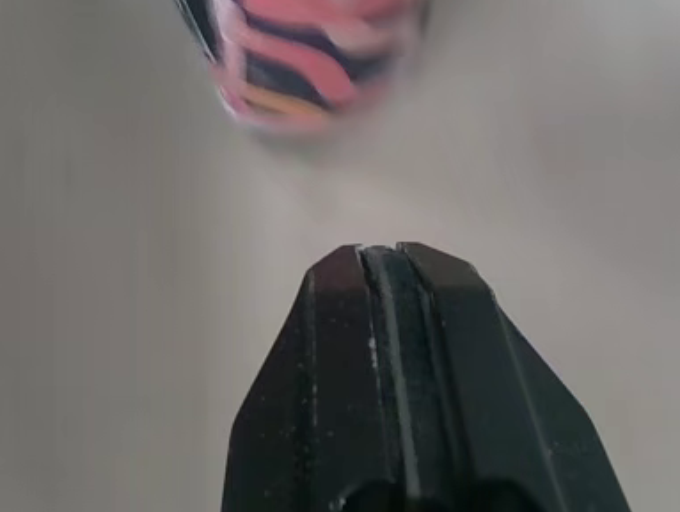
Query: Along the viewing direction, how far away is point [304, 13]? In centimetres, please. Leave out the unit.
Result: 13.6
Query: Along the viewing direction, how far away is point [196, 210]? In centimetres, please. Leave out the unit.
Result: 19.2
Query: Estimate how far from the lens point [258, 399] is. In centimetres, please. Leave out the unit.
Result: 6.9
